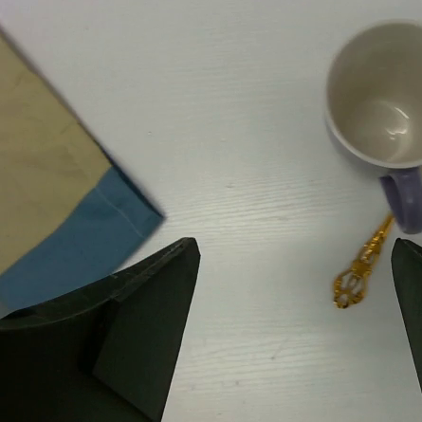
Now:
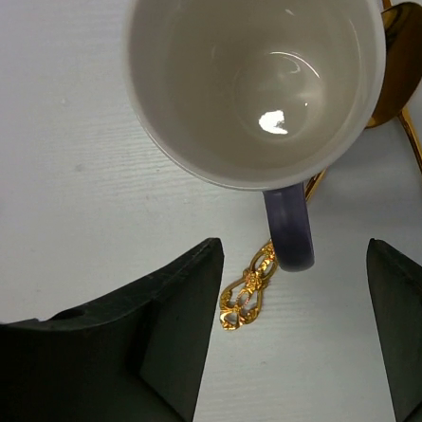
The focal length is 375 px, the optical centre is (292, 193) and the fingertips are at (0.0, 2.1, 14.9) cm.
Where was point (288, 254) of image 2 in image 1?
[412, 220]
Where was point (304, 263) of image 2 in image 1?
out of view
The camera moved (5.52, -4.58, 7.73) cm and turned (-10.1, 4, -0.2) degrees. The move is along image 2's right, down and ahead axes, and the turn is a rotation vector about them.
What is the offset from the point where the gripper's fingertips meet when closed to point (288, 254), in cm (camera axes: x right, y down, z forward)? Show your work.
Same point in image 1: (412, 220)
Lens distortion: small
Corrected for the turn = (412, 220) rotated by (10.1, -4, 0.2) degrees = (384, 154)
Disparity in y = 154 - 254 = -100 px
Pixels from centre = 154 - 193 = -39 px
Depth = (focal length * move down - pixels from centre * move ahead) / disparity = (375 * (-4.58) - (-39) * 7.73) / (-100) = (-1717.5 - (-301.47)) / (-100) = -1416.03 / (-100) = 14.2 cm
Right of the camera = (x - centre x) * depth / focal length = (288 - 292) * 14.2 / 375 = -0.2 cm
Down from the camera = (y - centre y) * depth / focal length = (254 - 193) * 14.2 / 375 = 2.3 cm
Offset = (right, down, depth) - fingertips = (-0.2, 2.3, 14.2) - (0.0, 2.1, 14.9) = (-0.2, 0.2, -0.7) cm
Would closing now pinch that exact spot? yes
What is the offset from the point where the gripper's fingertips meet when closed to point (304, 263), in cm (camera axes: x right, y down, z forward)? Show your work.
Same point in image 1: out of view, so can't triangulate
Depth: about 14.3 cm
Right of the camera = (x - centre x) * depth / focal length = (304 - 292) * 14.3 / 375 = 0.5 cm
Down from the camera = (y - centre y) * depth / focal length = (263 - 193) * 14.3 / 375 = 2.7 cm
Offset = (right, down, depth) - fingertips = (0.5, 2.7, 14.3) - (0.0, 2.1, 14.9) = (0.5, 0.6, -0.6) cm
Would closing now pinch that exact spot? yes
